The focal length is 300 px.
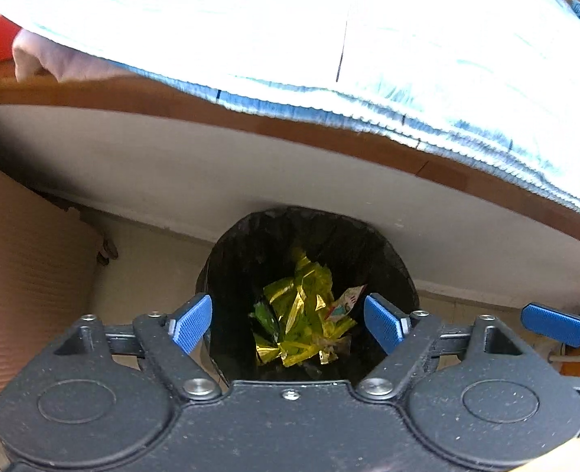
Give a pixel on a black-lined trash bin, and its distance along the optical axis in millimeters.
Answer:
(397,269), 394 millimeters

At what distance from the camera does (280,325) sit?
19.31 inches

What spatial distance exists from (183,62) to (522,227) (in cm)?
36.3

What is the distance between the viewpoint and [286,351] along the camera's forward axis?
47.2 centimetres

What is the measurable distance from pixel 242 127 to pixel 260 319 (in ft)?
1.21

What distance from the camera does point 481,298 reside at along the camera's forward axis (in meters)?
0.74

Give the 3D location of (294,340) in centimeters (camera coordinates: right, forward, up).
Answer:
(0.8, 47.6, -16.9)

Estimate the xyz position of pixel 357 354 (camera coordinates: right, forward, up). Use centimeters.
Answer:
(11.0, 46.4, -19.3)

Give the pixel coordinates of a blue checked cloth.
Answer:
(414, 69)

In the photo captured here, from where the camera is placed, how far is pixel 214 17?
14.3 centimetres

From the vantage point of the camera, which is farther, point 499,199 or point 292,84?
point 499,199

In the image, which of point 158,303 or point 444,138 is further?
point 158,303

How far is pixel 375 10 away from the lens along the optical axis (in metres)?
0.15

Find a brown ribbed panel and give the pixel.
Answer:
(20, 285)

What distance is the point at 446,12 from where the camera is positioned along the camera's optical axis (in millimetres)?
161

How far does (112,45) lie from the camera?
0.400ft

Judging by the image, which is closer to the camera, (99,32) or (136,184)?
(99,32)

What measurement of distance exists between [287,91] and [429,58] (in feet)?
0.29

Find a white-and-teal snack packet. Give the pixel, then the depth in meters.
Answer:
[343, 304], 0.476 meters

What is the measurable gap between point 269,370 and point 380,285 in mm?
225

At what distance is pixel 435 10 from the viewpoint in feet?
0.52
